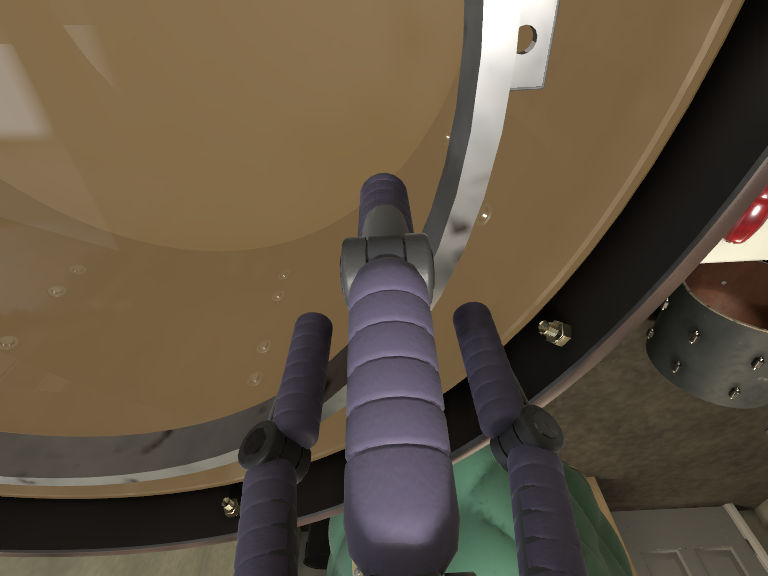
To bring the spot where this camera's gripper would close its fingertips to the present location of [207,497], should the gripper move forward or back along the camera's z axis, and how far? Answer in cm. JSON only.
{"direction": "forward", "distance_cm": 9.9}

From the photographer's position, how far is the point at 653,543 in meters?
2.54

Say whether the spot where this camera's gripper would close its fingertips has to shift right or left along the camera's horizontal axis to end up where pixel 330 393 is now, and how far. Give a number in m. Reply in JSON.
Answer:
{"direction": "left", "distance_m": 0.022}

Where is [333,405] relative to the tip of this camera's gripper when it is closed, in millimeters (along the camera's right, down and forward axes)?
(-21, 38, 19)

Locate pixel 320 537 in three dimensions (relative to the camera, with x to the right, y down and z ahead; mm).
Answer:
(-376, 1476, 2415)

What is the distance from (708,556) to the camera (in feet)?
8.12

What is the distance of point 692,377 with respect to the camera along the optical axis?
1343 millimetres

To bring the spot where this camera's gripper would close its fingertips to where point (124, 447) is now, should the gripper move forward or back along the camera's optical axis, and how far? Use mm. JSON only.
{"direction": "forward", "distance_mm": 56}

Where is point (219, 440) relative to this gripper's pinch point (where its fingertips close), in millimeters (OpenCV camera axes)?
(-74, 61, 44)

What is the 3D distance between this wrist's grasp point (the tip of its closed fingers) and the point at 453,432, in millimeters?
75

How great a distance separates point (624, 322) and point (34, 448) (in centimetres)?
25.0

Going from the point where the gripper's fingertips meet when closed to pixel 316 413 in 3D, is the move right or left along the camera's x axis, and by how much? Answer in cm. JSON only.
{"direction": "left", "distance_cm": 2.2}

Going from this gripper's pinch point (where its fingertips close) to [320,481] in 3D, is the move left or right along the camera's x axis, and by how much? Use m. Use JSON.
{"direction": "left", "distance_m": 0.035}

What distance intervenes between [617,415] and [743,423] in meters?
0.70

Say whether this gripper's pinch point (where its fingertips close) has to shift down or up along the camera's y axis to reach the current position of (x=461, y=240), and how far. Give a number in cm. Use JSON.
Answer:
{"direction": "up", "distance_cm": 1.8}

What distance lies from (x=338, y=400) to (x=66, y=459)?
0.14 metres

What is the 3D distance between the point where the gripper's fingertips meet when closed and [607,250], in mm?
75

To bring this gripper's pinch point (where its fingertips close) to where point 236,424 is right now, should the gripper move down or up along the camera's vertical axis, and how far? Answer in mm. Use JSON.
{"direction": "down", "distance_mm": 55}

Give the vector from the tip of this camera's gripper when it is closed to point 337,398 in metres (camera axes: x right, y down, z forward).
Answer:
(-0.019, 0.035, 0.016)

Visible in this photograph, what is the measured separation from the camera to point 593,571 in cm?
43.5
